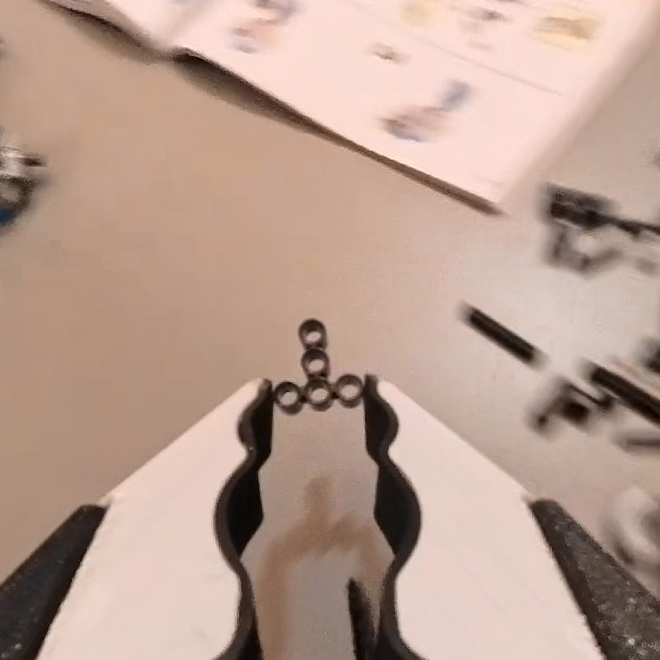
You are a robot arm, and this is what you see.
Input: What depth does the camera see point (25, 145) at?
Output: I'd estimate 306 millimetres.
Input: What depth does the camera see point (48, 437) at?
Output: I'd estimate 223 millimetres.
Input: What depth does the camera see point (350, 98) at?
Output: I'd estimate 271 millimetres.
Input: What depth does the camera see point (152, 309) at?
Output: I'd estimate 243 millimetres.
